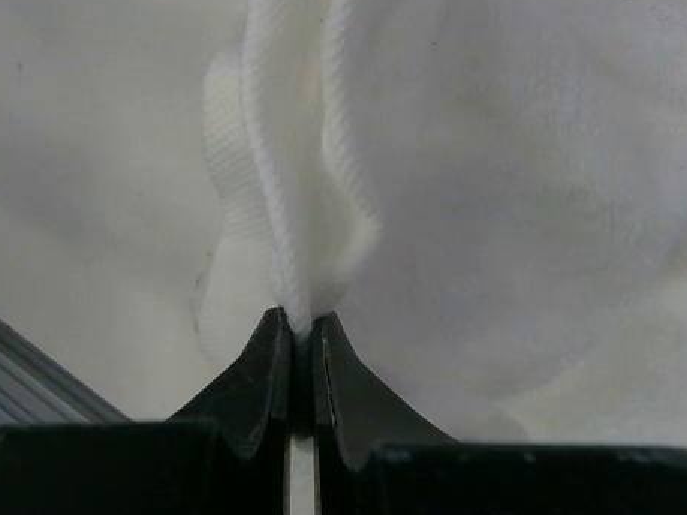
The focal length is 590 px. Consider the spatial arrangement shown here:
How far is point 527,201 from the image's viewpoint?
20.3 cm

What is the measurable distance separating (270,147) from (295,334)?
0.129ft

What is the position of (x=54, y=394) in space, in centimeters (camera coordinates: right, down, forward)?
(-24.3, 11.5, 48.0)

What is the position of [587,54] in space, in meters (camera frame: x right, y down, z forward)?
(0.082, -0.068, 0.201)

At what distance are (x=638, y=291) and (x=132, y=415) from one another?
354mm

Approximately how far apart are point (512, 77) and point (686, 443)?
0.511 ft

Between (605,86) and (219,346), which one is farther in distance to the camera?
(219,346)

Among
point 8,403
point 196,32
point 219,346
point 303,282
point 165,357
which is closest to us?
point 303,282

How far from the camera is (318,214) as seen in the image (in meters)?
0.129

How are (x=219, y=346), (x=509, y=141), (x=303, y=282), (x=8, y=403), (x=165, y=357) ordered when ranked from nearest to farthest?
(x=303, y=282), (x=509, y=141), (x=219, y=346), (x=165, y=357), (x=8, y=403)

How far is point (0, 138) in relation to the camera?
41.7cm

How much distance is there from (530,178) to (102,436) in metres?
0.187

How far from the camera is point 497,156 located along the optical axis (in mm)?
194

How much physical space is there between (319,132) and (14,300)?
0.444 m

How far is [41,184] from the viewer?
409 millimetres

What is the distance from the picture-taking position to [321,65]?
12.5cm

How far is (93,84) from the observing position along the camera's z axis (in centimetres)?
35.1

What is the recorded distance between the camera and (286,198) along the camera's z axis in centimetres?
12.1

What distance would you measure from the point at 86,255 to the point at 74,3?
165 millimetres

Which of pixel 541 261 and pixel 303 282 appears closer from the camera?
pixel 303 282

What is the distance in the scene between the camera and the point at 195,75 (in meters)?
0.309

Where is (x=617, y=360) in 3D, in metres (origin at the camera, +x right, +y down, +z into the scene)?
(0.105, 0.039, 0.231)

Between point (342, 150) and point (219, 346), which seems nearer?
point (342, 150)
